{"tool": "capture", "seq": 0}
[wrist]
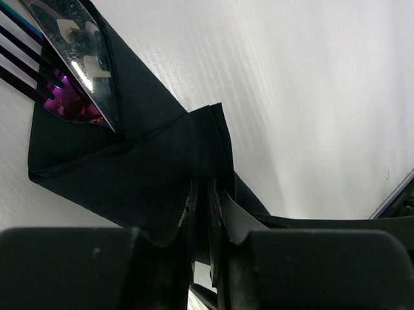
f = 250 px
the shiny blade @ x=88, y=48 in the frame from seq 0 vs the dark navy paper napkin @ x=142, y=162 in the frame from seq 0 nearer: The shiny blade
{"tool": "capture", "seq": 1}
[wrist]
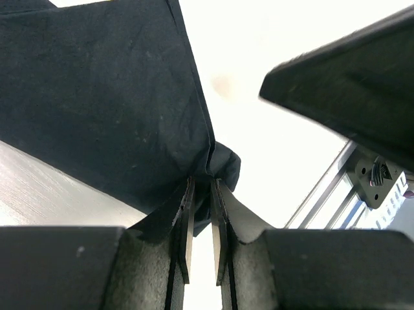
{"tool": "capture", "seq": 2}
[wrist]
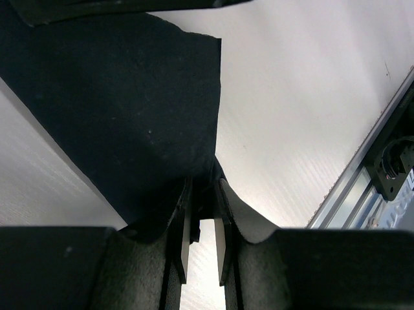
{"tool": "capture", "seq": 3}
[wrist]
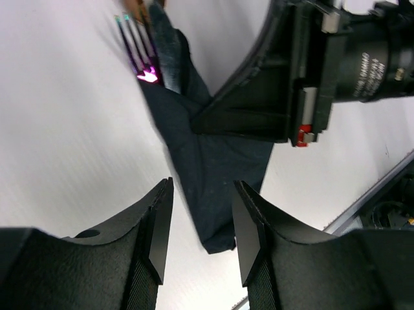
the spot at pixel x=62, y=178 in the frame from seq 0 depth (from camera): 0.12 m
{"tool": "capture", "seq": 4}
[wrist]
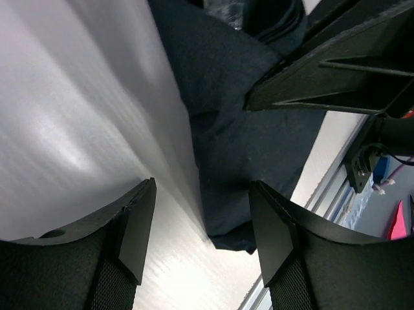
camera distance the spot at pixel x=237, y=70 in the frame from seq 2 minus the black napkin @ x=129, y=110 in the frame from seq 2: 0.05 m
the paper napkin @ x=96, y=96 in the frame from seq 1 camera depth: 0.12 m
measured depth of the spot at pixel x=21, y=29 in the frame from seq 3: 0.18 m
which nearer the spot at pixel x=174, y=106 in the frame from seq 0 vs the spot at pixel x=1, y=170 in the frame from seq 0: The spot at pixel x=1, y=170 in the frame from seq 0
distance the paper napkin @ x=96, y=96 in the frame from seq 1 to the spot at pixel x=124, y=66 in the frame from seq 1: 0.02 m
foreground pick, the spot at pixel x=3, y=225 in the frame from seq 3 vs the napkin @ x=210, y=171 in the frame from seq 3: The spot at pixel x=3, y=225 in the frame from seq 3
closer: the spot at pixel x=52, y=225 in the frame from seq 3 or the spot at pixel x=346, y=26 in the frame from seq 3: The spot at pixel x=346, y=26 in the frame from seq 3
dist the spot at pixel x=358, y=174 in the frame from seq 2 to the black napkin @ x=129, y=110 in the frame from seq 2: 0.24 m
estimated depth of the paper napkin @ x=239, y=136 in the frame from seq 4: 0.13 m
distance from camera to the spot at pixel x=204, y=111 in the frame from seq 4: 0.12 m
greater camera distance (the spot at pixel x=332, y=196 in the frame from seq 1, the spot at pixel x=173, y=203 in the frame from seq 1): The spot at pixel x=332, y=196 in the frame from seq 1
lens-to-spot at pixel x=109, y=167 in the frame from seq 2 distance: 0.13 m
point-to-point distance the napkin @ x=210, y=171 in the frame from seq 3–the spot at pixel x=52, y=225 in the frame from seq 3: 0.14 m
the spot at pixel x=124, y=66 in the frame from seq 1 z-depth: 0.13 m
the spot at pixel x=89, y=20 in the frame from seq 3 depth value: 0.20 m
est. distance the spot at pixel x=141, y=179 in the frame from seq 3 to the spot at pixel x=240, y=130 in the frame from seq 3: 0.09 m
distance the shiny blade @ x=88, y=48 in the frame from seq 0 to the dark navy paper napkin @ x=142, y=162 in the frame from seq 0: 0.06 m
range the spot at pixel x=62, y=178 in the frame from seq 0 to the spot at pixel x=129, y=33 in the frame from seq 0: 0.08 m
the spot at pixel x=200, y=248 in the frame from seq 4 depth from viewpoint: 0.19 m
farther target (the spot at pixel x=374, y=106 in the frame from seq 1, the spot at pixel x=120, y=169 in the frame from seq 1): The spot at pixel x=120, y=169 in the frame from seq 1
